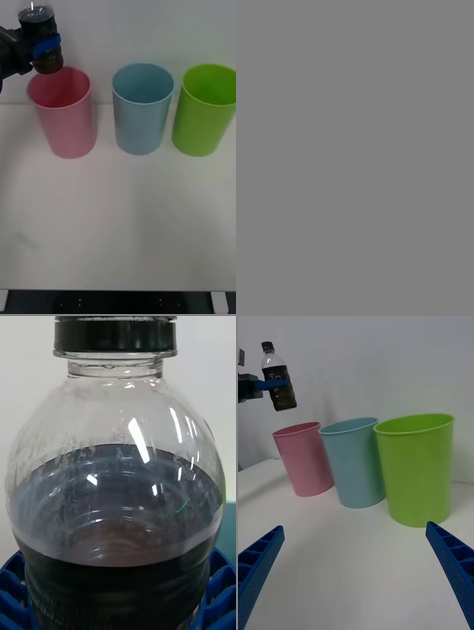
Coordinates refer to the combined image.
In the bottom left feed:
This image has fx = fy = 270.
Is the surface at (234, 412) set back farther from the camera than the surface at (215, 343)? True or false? True
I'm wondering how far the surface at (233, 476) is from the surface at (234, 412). Around 13.5 centimetres
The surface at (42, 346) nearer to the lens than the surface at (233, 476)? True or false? True
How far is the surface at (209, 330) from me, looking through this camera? Around 35.3 centimetres
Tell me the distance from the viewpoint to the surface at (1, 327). Around 23.0 centimetres
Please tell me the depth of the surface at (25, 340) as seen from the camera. Around 24.1 centimetres
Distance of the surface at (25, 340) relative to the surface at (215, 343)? Around 26.7 centimetres
